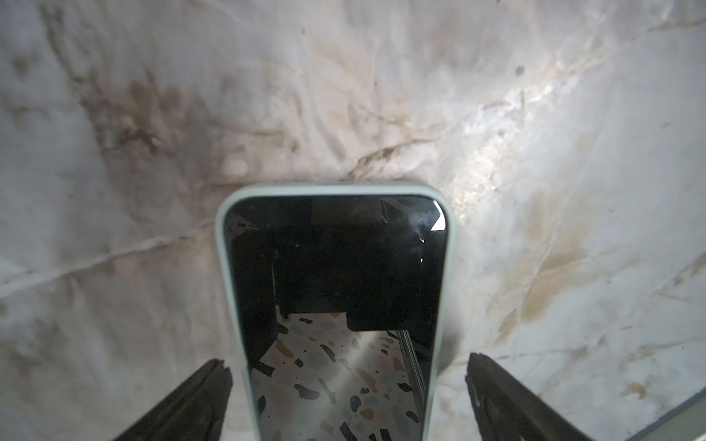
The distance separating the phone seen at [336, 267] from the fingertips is 4.0cm.
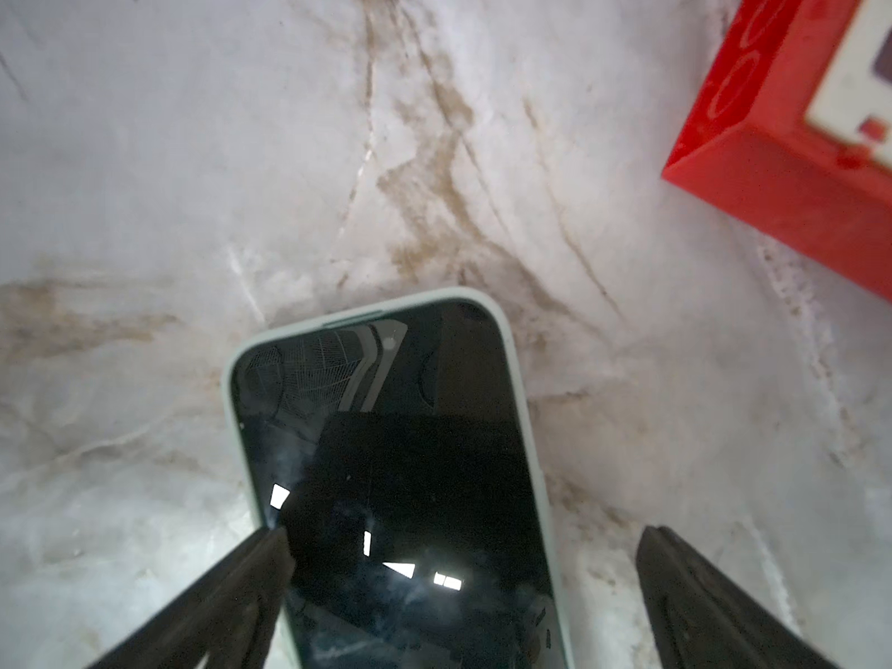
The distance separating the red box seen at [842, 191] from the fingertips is 10.9cm.
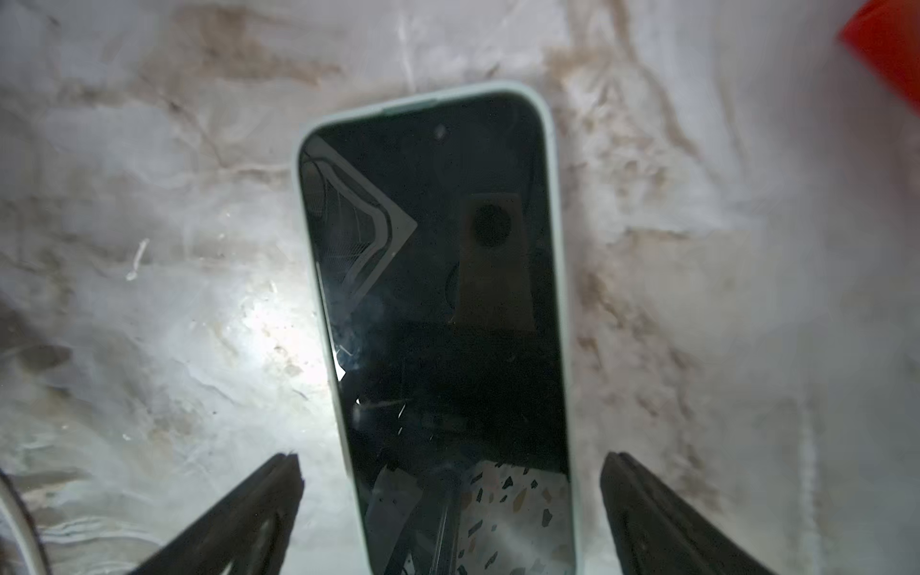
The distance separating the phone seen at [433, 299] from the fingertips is 4.7cm.
